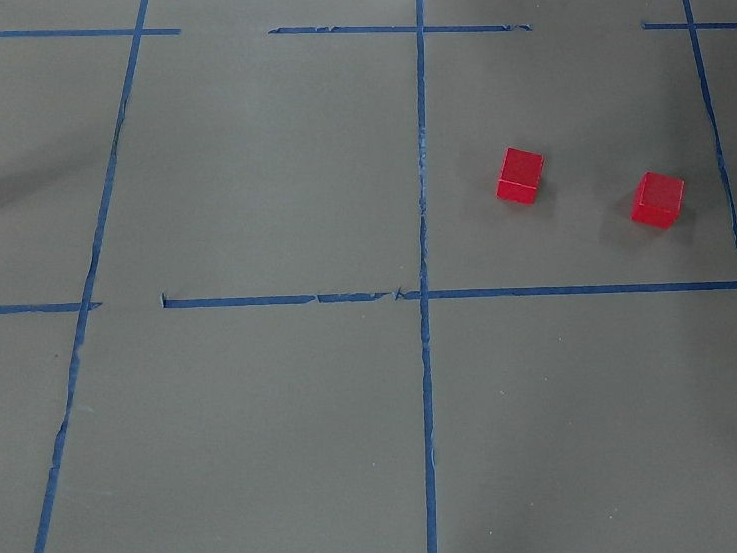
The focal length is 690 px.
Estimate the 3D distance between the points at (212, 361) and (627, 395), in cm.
47.8
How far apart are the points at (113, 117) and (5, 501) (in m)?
0.472
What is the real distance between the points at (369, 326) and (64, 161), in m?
0.453
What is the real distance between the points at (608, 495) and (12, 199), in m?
0.798
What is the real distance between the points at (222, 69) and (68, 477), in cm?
53.5
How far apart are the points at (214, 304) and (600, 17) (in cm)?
66.4
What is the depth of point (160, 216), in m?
0.861
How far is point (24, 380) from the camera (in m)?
0.777
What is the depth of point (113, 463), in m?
0.746
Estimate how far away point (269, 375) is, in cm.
78.8
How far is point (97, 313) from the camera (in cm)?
80.7
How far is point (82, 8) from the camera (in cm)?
98.4
